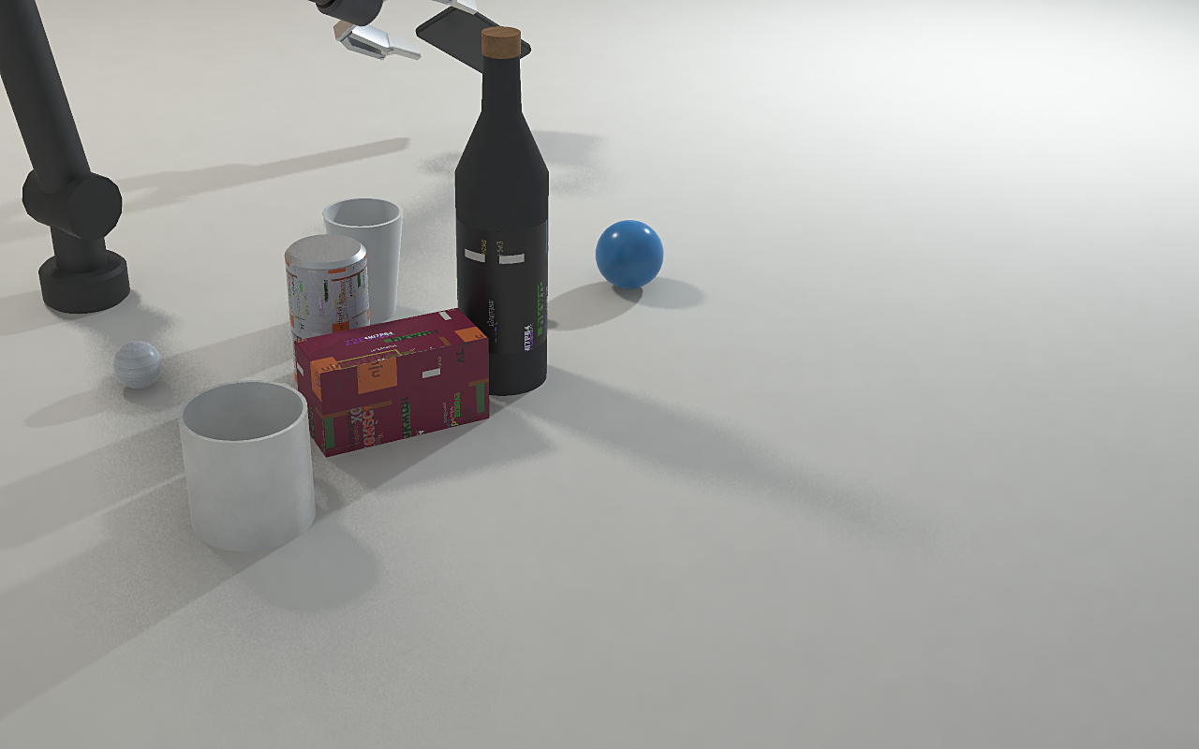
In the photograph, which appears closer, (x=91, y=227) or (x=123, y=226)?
(x=91, y=227)

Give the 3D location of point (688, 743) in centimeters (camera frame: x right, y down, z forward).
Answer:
(5.3, 22.1, 88.3)

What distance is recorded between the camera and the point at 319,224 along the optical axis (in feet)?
5.127

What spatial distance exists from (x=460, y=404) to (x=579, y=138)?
0.708 metres

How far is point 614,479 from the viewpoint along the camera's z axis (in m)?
1.138

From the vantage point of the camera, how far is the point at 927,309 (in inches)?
55.86

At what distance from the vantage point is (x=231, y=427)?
3.570ft

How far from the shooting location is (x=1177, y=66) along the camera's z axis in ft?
7.090

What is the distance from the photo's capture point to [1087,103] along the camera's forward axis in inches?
78.63

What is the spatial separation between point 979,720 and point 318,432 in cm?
54.3

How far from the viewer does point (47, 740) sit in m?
0.871

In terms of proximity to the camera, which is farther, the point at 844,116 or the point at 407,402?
the point at 844,116

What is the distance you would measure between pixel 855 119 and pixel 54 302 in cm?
103.5

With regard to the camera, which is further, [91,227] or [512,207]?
[91,227]

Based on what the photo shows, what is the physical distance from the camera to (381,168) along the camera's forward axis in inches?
67.34

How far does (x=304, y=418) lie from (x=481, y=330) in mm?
226

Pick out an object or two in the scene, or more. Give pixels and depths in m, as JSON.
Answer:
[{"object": "cup", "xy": [376, 244], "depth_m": 1.316}]

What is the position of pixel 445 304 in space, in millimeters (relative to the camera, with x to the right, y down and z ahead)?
(-146, -66, 1400)
